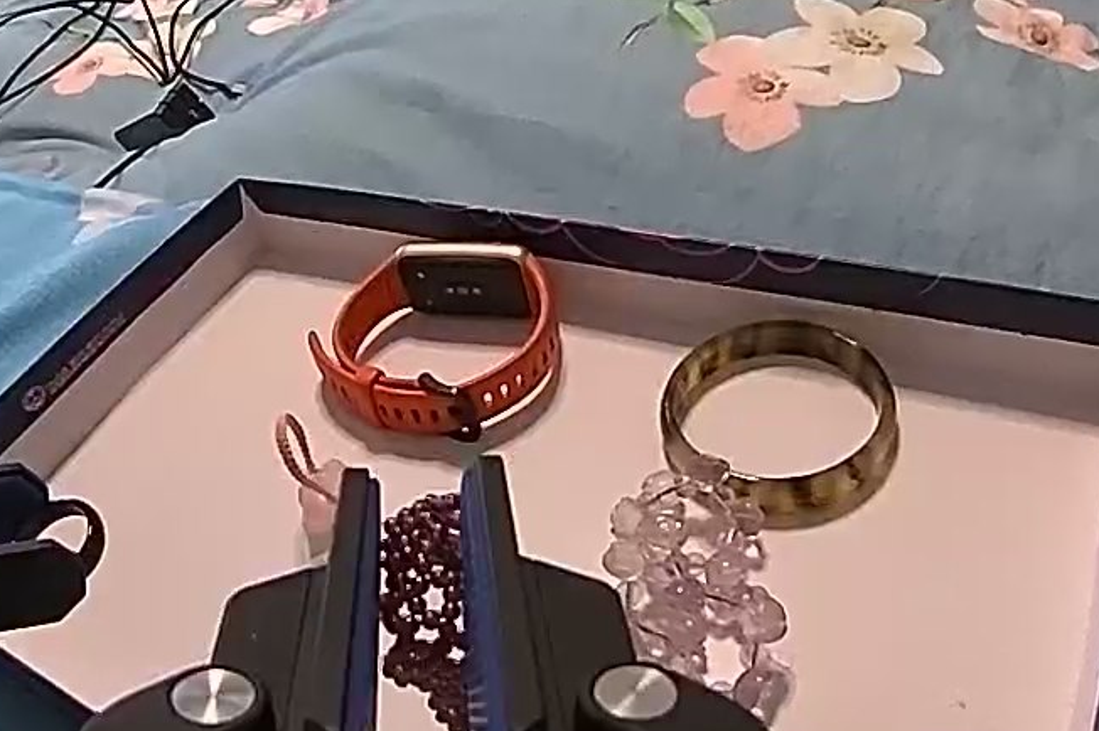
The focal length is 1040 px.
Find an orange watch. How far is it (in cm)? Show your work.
Location: (428, 275)
Edges: (360, 418), (535, 260)
Apparent size = √((535 − 360)² + (418 − 260)²) = 236 px
Physical size ≈ 6.9 cm
Distance from the camera = focal length × physical size / apparent size = 1040 × 6.9 / 236 = 30.4 cm
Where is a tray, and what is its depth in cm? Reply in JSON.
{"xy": [973, 603], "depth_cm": 19.9}
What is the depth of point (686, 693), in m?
0.075
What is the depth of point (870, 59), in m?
0.498
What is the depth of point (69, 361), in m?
0.319
